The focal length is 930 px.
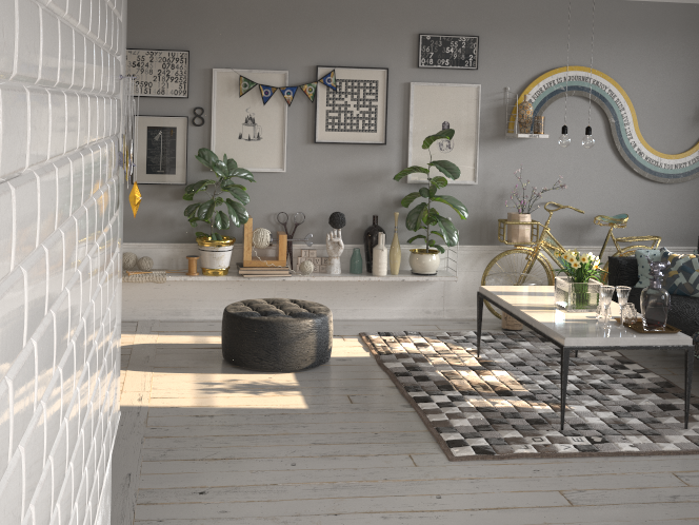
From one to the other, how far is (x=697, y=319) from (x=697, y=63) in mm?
2623

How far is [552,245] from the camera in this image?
753 cm

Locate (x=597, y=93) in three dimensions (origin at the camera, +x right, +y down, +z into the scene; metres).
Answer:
(2.03, -1.38, 7.56)

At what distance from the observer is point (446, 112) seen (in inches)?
291

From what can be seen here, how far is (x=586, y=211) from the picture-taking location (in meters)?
7.75

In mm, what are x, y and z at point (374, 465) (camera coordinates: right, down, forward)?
(114, 940, 4515)

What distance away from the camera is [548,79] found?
747cm

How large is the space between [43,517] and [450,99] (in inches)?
246

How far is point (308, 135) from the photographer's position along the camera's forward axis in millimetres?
7245

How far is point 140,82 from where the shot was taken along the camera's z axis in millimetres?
6938

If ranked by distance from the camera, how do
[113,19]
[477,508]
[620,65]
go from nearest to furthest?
[113,19] < [477,508] < [620,65]

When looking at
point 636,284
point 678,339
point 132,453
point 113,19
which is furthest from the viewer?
point 636,284

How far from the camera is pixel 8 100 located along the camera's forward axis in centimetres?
107

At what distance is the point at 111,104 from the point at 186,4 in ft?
15.4

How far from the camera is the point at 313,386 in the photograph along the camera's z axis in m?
5.70

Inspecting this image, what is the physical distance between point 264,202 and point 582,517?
12.8 feet

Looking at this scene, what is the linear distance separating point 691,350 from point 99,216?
12.3 ft

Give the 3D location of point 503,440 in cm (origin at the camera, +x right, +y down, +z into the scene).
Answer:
(77, 88, 484)

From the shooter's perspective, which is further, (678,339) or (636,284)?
(636,284)

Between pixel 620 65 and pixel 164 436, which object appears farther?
pixel 620 65

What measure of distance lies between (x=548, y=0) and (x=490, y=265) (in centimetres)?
219

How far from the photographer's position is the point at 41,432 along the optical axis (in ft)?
4.69
